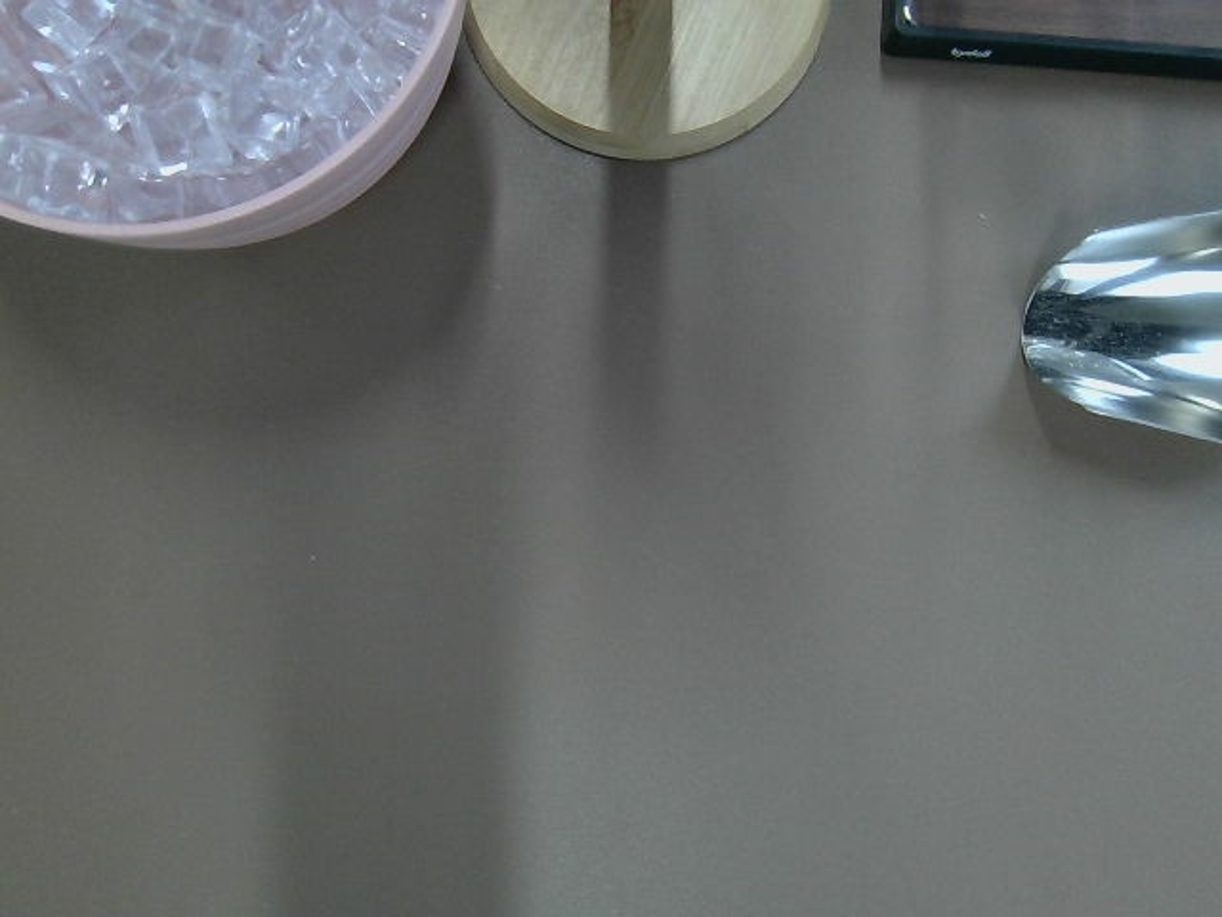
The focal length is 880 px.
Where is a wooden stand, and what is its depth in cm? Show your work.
Position in the image: (621, 77)
Opposite edges: (491, 79), (800, 79)
Apparent size = 800 - 491 = 309 px
True size ≈ 12.3 cm
Depth = focal length * true size / apparent size = 880 * 12.3 / 309 = 35.0 cm
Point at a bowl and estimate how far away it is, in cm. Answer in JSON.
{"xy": [167, 123], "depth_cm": 29.3}
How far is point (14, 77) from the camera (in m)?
0.292
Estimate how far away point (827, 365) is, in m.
0.349
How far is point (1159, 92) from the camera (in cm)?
35.9
